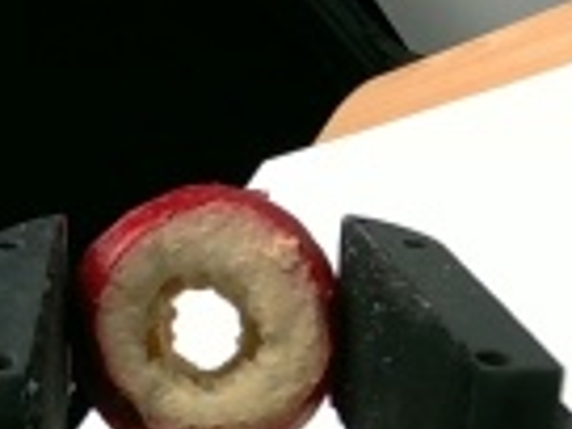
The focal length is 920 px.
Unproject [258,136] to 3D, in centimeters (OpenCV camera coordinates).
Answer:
(-5.0, -12.6, 149.9)

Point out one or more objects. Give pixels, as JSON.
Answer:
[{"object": "red ring-shaped fruit slice", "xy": [208, 321]}]

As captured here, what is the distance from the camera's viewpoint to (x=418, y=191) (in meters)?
0.458

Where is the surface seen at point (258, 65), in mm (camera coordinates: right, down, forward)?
(-50, -242, 1507)

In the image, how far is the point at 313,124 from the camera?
5.126ft

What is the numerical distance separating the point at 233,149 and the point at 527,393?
1.404 m

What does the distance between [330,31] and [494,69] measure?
992 mm

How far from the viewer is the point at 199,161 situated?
1432 mm

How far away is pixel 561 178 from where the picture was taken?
1.256 ft

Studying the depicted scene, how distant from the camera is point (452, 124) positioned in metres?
0.483

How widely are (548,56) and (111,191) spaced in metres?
0.934

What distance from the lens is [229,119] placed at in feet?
4.818

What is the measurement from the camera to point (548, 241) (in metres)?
0.358

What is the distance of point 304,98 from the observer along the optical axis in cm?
156.0
